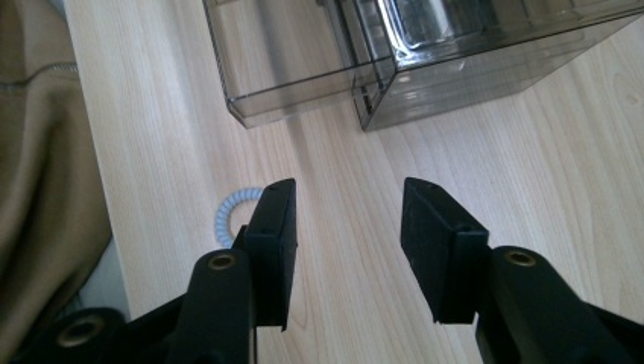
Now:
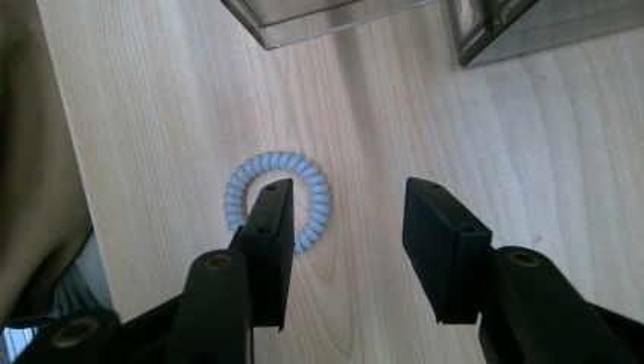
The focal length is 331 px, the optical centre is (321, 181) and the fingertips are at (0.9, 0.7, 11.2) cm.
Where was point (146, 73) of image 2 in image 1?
[160, 140]
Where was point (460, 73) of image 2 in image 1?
[364, 135]
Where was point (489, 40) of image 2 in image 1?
[373, 111]
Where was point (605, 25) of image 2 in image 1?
[441, 106]
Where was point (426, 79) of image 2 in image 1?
[343, 139]
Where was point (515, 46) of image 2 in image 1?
[393, 118]
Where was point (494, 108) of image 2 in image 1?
[386, 156]
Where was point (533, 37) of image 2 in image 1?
[402, 112]
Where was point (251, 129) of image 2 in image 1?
[232, 174]
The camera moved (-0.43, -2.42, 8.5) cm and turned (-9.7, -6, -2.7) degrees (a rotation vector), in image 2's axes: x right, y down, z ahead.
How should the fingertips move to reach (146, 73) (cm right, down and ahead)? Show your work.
In image 1: (160, 140)
Lens distortion: small
Without the rotation = (160, 140) rotated by (9.7, 6, 2.7) degrees = (199, 78)
Shift in x = 199 − 146 = 53 px
Pixels from centre = 199 − 321 = -122 px
Depth = (focal length × move right − pixels from centre × move ahead) ÷ shift = (331 × (-0.43) − (-122) × 8.5) ÷ 53 = (-142.33 − (-1037)) ÷ 53 = 894.67 ÷ 53 = 16.9 cm
Right of the camera = (x − centre x) × depth ÷ focal length = (146 − 321) × 16.9 ÷ 331 = -8.9 cm
Down from the camera = (y − centre y) × depth ÷ focal length = (73 − 181) × 16.9 ÷ 331 = -5.5 cm
From the fingertips = (right, down, depth) − fingertips = (-8.9, -5.5, 16.9) − (0.9, 0.7, 11.2) = (-9.8, -6.2, 5.7) cm
If I closed now, would that point be between the fingertips? no
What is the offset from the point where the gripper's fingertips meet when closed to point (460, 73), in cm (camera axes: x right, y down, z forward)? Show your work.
In image 1: (364, 135)
Lens distortion: small
Without the rotation = (364, 135) rotated by (9.7, 6, 2.7) degrees = (406, 77)
Shift in x = 406 − 460 = -54 px
Pixels from centre = 406 − 321 = 85 px
Depth = (focal length × move right − pixels from centre × move ahead) ÷ shift = (331 × (-0.43) − 85 × 8.5) ÷ (-54) = (-142.33 − 722.5) ÷ (-54) = -864.83 ÷ (-54) = 16.0 cm
Right of the camera = (x − centre x) × depth ÷ focal length = (460 − 321) × 16.0 ÷ 331 = 6.7 cm
Down from the camera = (y − centre y) × depth ÷ focal length = (73 − 181) × 16.0 ÷ 331 = -5.2 cm
From the fingertips = (right, down, depth) − fingertips = (6.7, -5.2, 16.0) − (0.9, 0.7, 11.2) = (5.8, -5.9, 4.8) cm
If I closed now, would that point be between the fingertips? no
